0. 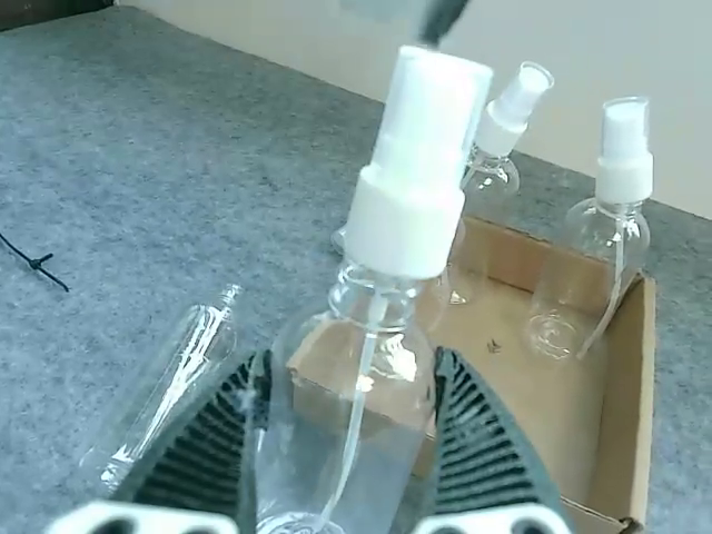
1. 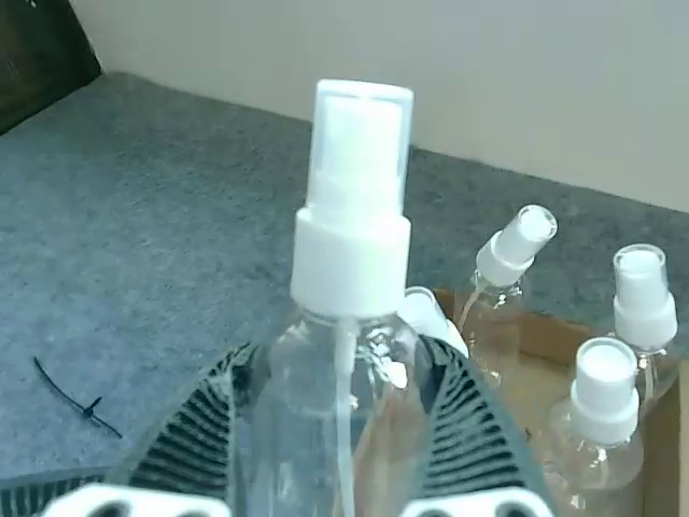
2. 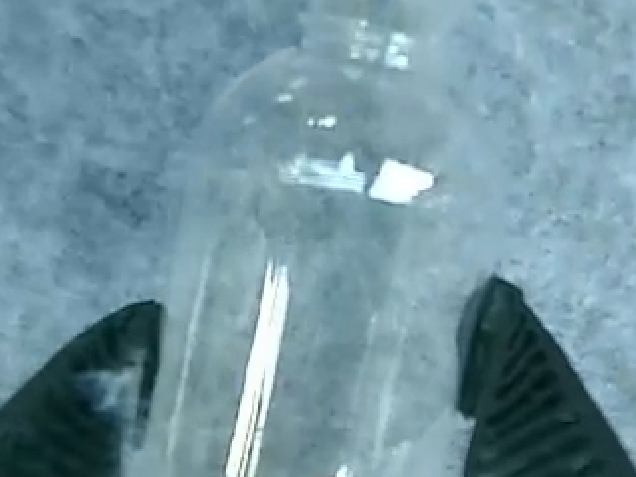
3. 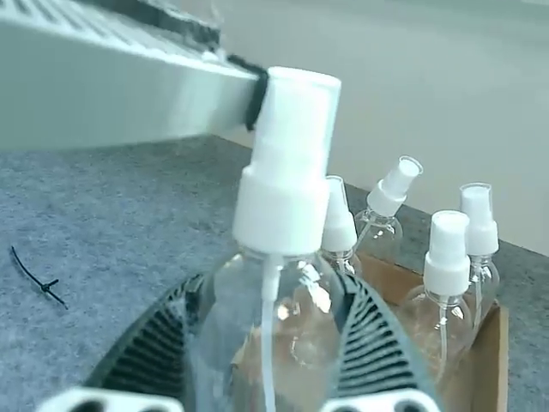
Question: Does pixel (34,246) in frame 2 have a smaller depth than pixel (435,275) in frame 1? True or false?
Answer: true

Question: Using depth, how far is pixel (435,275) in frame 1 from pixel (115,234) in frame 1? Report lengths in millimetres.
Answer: 284mm

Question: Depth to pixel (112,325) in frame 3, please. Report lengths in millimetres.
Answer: 296mm

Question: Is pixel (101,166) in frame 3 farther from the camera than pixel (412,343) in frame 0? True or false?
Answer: true

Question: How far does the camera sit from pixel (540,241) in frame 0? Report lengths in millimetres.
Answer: 305mm

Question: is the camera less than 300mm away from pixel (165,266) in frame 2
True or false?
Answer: true

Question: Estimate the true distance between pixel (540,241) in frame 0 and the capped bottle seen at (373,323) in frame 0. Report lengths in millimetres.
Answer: 227mm

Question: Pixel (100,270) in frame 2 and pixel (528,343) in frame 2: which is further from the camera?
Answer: pixel (100,270) in frame 2

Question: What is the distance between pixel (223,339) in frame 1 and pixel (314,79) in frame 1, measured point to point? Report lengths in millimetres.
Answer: 278mm

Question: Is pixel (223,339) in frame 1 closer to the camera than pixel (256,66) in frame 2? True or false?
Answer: false

